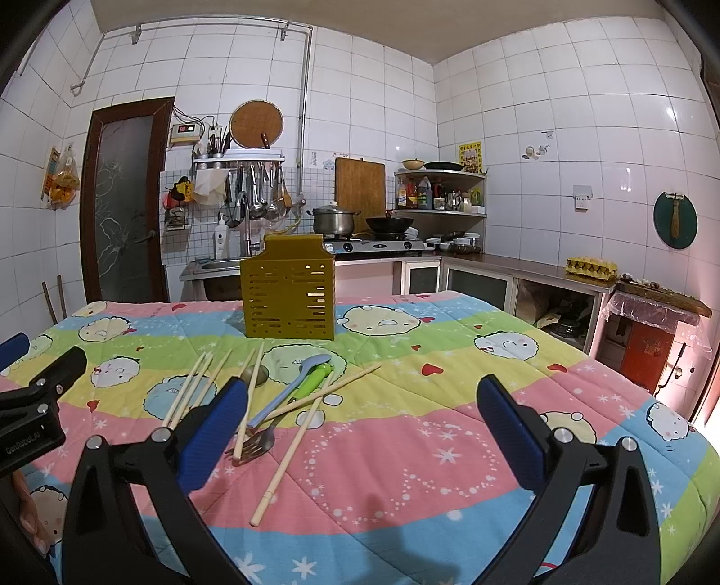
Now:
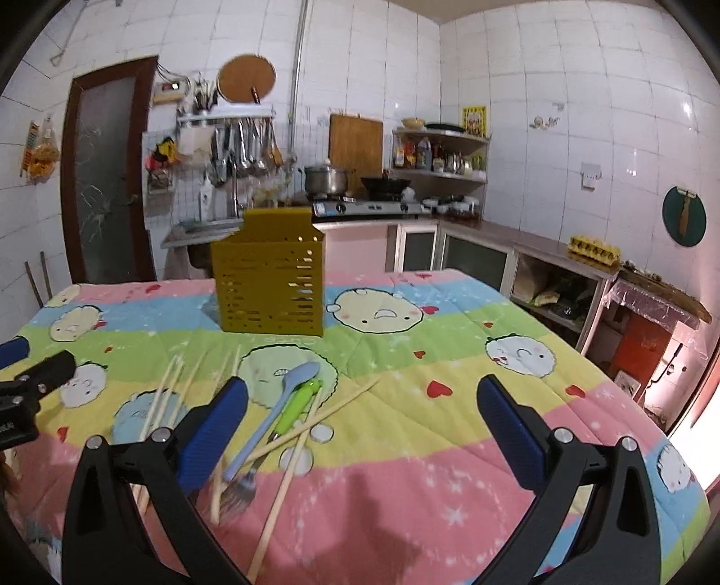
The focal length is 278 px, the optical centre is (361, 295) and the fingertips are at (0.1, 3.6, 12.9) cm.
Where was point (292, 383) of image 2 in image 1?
[308, 365]
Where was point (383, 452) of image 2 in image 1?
[384, 412]
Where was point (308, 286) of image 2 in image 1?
[321, 296]
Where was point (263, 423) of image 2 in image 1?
[282, 393]
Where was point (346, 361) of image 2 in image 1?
[354, 355]
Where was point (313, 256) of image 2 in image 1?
[326, 270]
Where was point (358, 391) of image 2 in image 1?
[363, 372]
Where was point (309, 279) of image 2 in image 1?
[323, 289]
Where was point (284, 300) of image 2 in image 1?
[301, 308]
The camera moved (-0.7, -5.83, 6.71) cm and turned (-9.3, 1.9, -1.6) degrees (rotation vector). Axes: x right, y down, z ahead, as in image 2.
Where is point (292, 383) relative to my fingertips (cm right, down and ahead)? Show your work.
In image 1: (308, 365)
Lens distortion: small
Without the rotation = (308, 365) rotated by (9.3, -1.9, 1.6) degrees = (299, 317)
Disparity in y = 317 - 383 = -66 px
Pixels from centre = 317 - 295 = 22 px
Depth = (focal length * move down - pixels from centre * move ahead) / disparity = (278 * (-5.83) - 22 * 6.71) / (-66) = (-1620.74 - 147.62) / (-66) = -1768.36 / (-66) = 26.8 cm
Right of the camera ~ -7.0 cm
Down from the camera ~ 8.9 cm
From the fingertips = (right, down, depth) - fingertips = (-7.0, 8.9, 26.8) - (0.1, 3.6, 12.9) = (-7.1, 5.3, 13.9) cm
Would closing now pinch that exact spot? no
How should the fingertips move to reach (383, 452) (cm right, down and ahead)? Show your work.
In image 1: (384, 412)
Lens distortion: too large to triangulate
Depth by eye ~ 20.4 cm
Right of the camera ~ 1.8 cm
Down from the camera ~ 13.1 cm
From the fingertips = (right, down, depth) - fingertips = (1.8, 13.1, 20.4) - (0.1, 3.6, 12.9) = (1.7, 9.5, 7.5) cm
Would closing now pinch that exact spot? no
